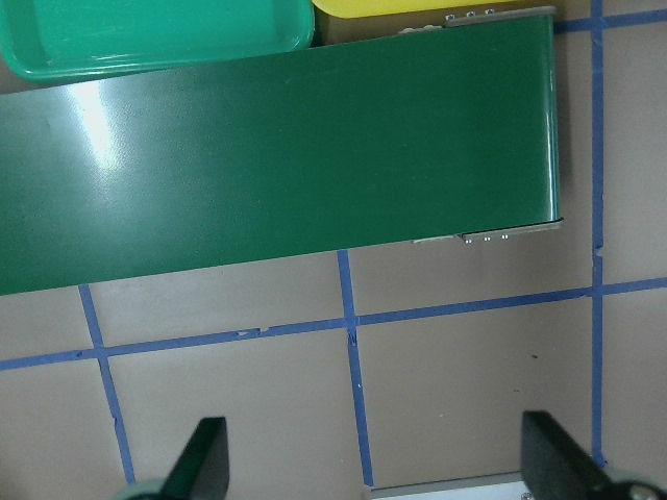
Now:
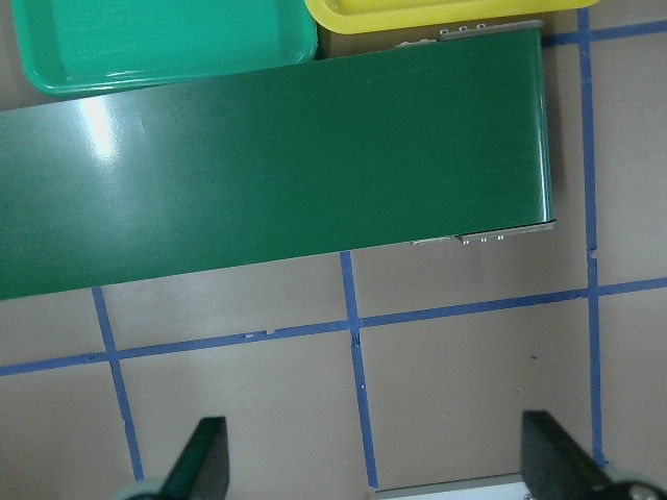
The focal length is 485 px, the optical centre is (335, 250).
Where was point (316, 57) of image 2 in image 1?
[313, 43]
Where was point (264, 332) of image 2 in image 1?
[257, 330]
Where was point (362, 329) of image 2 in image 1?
[358, 327]
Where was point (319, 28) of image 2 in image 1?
[317, 11]
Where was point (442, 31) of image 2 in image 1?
[448, 17]
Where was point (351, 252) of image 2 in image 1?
[349, 250]
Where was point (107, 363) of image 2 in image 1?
[95, 360]
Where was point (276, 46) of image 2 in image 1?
[271, 30]
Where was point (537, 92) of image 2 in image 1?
[547, 84]
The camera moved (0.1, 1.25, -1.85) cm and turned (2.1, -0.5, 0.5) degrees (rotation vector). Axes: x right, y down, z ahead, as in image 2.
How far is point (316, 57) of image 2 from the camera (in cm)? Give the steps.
Same point in image 1: (313, 43)
Lens distortion: small
Corrected for the turn = (313, 43) rotated by (-2.1, 0.5, -0.5) degrees = (316, 64)
Parallax in y = 64 − 57 = 7 px, too small to triangulate
Depth by eye ≈ 43.3 cm
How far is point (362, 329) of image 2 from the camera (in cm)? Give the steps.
Same point in image 1: (358, 327)
Lens distortion: small
Corrected for the turn = (358, 327) rotated by (-2.1, 0.5, -0.5) degrees = (363, 345)
Parallax in y = 345 − 329 = 16 px
Pixels from centre = 345 − 250 = 95 px
Depth = (focal length × move down − pixels from centre × move ahead) / parallax = (485 × 1.25 − 95 × (-1.85)) / 16 = (606.25 − (-175.75)) / 16 = 782 / 16 = 48.9 cm
